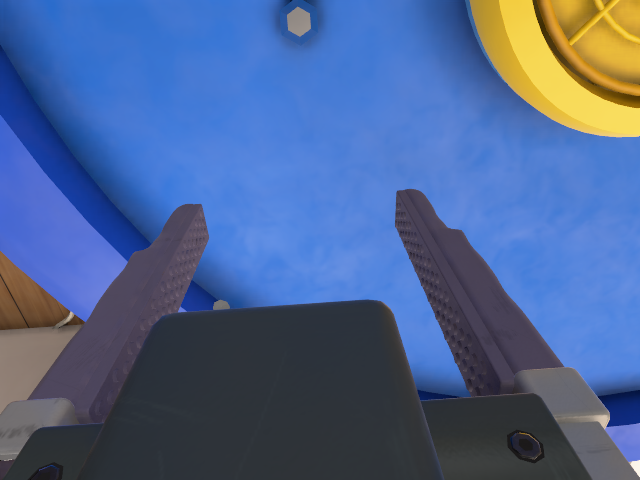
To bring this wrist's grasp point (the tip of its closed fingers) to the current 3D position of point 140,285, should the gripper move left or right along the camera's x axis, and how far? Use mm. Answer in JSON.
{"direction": "left", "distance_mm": 43}

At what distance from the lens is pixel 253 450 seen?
34mm

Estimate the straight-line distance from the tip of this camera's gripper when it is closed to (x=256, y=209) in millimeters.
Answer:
194

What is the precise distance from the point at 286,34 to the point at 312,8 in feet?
0.079

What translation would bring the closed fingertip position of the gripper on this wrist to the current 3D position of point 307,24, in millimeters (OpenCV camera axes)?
(0, -136, 100)

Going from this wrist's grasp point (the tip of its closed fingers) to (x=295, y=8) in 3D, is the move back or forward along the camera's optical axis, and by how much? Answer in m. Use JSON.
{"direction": "forward", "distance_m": 0.095}

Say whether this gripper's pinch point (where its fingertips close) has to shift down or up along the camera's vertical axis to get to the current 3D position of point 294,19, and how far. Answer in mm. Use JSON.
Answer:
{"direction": "up", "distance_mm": 139}

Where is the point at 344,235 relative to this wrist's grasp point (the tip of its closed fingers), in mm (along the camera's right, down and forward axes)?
(31, 7, 204)

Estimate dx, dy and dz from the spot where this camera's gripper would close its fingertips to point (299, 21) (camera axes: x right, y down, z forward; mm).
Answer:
(-6, -138, 99)

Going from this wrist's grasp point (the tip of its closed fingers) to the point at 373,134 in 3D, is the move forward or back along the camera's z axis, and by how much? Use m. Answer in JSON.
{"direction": "forward", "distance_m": 0.158}

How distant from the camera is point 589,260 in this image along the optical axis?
0.398m

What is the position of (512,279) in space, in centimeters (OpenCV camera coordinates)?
(19.9, 4.1, 40.5)

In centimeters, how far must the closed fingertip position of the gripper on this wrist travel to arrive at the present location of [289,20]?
17.0

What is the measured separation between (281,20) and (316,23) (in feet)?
0.080

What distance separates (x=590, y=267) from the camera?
1.319 feet

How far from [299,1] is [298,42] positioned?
0.082 ft

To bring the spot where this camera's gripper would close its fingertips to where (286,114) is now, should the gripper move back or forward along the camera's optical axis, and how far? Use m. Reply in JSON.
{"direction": "forward", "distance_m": 0.148}

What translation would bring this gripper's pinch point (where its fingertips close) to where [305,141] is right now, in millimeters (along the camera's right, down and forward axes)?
(-4, -71, 159)

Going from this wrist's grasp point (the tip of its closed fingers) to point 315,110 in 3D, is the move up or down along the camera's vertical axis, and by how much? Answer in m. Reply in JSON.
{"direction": "up", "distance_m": 0.093}

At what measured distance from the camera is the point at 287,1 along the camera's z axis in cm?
27.8
